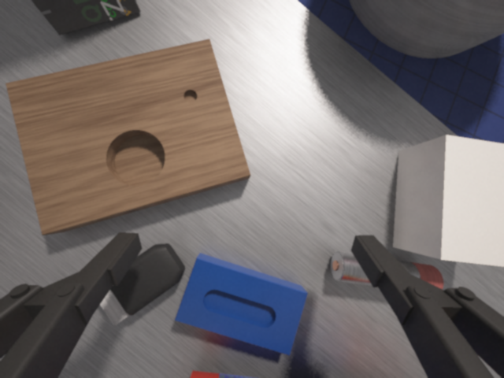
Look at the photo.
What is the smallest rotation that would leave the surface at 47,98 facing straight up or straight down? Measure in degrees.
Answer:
0°
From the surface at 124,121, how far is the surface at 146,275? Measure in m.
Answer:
0.092 m
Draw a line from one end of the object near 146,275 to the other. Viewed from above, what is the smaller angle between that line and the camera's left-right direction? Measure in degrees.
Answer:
35°
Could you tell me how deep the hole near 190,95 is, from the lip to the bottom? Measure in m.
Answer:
0.003 m
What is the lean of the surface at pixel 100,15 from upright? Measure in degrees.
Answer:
24°
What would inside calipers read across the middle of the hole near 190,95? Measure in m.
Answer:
0.008 m
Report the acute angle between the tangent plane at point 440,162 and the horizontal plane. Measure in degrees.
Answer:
89°
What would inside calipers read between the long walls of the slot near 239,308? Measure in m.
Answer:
0.013 m
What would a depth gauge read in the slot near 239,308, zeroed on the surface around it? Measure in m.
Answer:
0.004 m
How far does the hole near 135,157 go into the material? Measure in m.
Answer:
0.009 m
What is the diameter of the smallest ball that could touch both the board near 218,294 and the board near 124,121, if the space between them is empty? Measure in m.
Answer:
0.038 m
